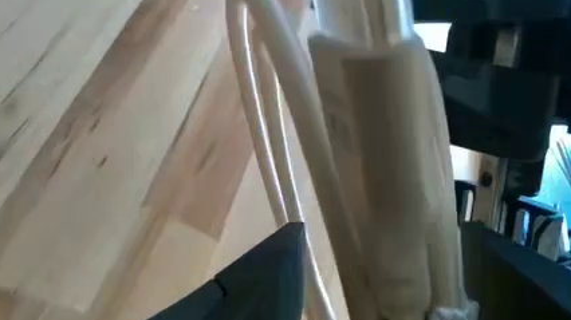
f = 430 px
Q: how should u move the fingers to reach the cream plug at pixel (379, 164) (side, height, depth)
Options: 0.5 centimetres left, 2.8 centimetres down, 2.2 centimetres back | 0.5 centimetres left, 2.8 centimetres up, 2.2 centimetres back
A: 0.5 centimetres left, 2.8 centimetres up, 2.2 centimetres back
